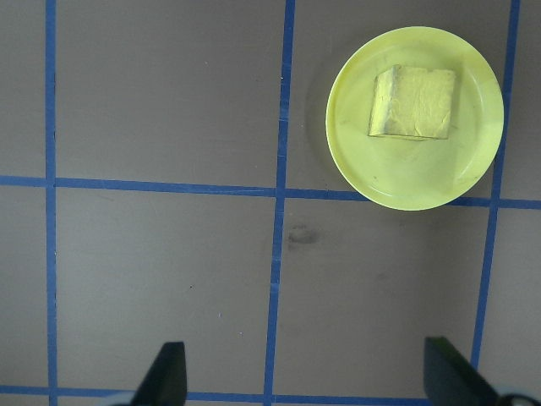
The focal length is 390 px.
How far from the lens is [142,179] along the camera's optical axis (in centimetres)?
41.5

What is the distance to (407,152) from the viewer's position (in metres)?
0.420

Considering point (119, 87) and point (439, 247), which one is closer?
point (119, 87)

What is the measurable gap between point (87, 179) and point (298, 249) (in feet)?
0.781

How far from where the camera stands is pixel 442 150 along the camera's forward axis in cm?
42.1

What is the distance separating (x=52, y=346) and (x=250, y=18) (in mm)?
416

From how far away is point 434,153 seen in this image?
0.421m

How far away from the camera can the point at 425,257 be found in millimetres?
437

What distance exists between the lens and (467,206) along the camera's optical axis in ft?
1.417

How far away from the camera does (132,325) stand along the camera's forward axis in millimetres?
435

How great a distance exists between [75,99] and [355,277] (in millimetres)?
353

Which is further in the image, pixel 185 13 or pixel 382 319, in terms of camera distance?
pixel 382 319

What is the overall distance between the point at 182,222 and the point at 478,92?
0.343m

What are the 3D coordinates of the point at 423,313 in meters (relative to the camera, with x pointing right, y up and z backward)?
(0.170, -0.126, -0.445)

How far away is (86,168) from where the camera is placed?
1.351ft

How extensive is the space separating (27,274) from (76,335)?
0.280 feet

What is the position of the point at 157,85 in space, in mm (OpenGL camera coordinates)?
(-120, 121, -404)

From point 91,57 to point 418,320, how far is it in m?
0.454

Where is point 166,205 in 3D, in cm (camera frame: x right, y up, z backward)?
(-11.5, -0.4, -42.0)

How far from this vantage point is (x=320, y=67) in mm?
408

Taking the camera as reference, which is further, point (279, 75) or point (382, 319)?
point (382, 319)
